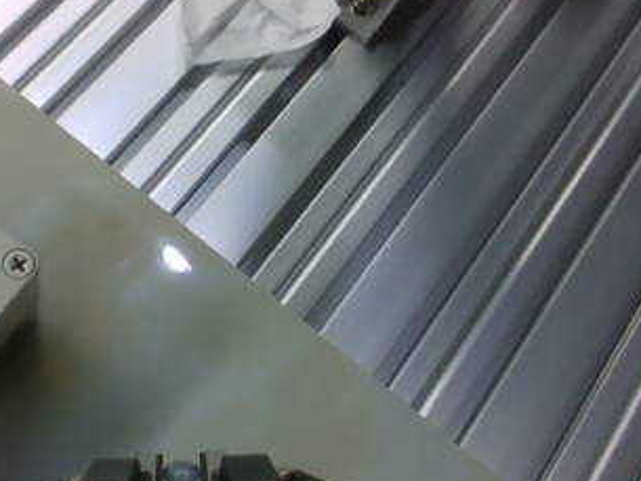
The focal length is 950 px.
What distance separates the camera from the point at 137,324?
0.41 meters

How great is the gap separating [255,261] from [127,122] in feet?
0.30

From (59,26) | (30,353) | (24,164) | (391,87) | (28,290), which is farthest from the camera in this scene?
(391,87)

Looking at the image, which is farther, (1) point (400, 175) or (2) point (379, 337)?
(1) point (400, 175)

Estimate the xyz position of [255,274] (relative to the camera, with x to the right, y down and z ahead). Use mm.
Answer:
(-30, 16, 439)

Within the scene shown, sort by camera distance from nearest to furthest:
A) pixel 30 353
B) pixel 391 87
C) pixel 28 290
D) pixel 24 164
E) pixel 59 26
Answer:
pixel 28 290
pixel 30 353
pixel 24 164
pixel 59 26
pixel 391 87

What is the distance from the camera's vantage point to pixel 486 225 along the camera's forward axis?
0.48m

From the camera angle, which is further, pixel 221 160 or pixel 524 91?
pixel 524 91

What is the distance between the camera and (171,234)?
430 mm

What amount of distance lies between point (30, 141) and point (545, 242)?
25.5cm

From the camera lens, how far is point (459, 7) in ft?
1.71

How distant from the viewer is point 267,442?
41.3 cm

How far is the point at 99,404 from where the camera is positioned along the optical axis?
0.40m

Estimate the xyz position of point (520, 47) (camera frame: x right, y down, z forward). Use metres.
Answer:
(0.106, -0.104, 0.523)

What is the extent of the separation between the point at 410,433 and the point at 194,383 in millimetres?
99

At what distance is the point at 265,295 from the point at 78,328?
0.09 metres

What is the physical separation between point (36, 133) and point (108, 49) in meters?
0.06

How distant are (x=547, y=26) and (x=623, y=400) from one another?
0.20m

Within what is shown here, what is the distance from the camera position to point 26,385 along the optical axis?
389mm

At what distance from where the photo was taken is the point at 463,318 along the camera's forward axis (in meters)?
0.46

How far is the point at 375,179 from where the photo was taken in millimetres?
472

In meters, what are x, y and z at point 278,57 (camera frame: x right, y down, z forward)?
(-0.021, -0.092, 0.478)
